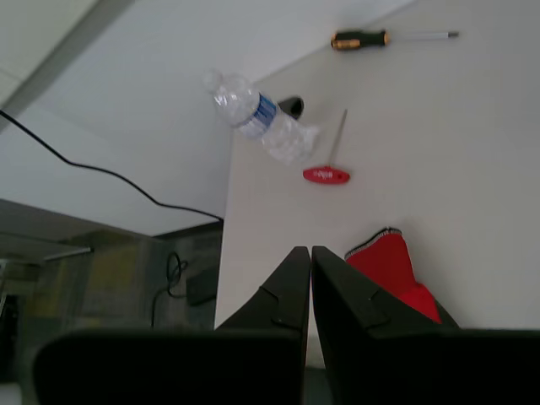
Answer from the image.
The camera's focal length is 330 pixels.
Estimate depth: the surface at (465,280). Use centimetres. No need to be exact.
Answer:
33 centimetres
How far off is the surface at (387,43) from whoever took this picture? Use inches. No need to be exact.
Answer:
19 inches
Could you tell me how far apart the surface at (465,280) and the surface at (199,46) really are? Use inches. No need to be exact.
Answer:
22 inches
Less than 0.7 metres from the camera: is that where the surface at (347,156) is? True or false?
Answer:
true
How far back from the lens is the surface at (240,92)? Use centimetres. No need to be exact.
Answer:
44 centimetres
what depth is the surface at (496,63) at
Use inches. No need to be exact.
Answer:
15 inches
